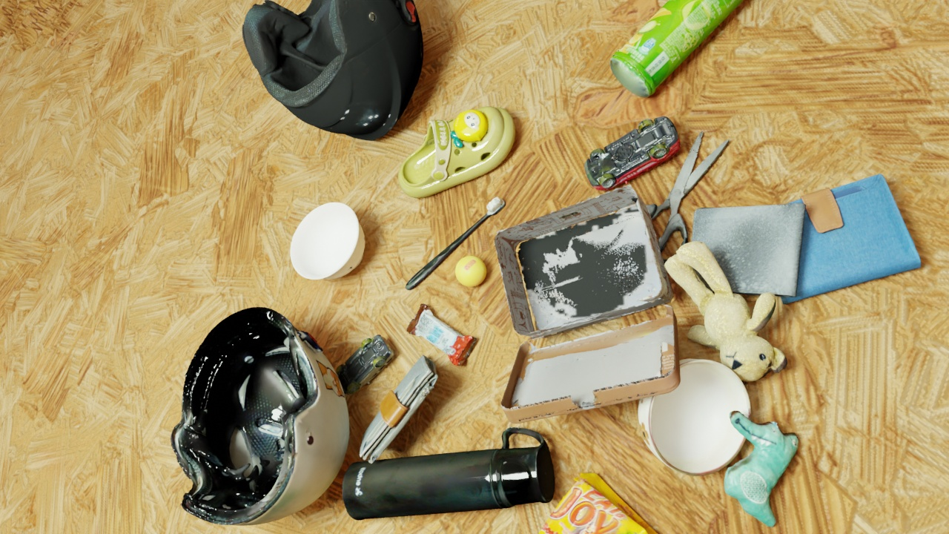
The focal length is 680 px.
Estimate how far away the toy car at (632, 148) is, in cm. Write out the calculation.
Endpoints: (587, 177), (676, 128)
Actual size ≈ 12.5 cm
Apparent size = sqrt((676 - 587)^2 + (177 - 128)^2) = 102 px
Depth = focal length * actual size / apparent size = 680 * 12.5 / 102 = 83.3 cm
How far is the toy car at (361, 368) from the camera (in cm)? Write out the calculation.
Endpoints: (386, 342), (342, 387)
Actual size ≈ 8.4 cm
Apparent size = sqrt((386 - 342)^2 + (387 - 342)^2) = 63 px
Depth = focal length * actual size / apparent size = 680 * 8.4 / 63 = 90.7 cm
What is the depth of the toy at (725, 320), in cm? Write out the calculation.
Endpoints: (665, 265), (786, 362)
Actual size ≈ 15.9 cm
Apparent size = sqrt((786 - 665)^2 + (362 - 265)^2) = 155 px
Depth = focal length * actual size / apparent size = 680 * 15.9 / 155 = 69.8 cm
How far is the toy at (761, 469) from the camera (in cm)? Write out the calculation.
Endpoints: (774, 421), (747, 512)
Actual size ≈ 9.1 cm
Apparent size = sqrt((774 - 747)^2 + (512 - 421)^2) = 95 px
Depth = focal length * actual size / apparent size = 680 * 9.1 / 95 = 65.1 cm
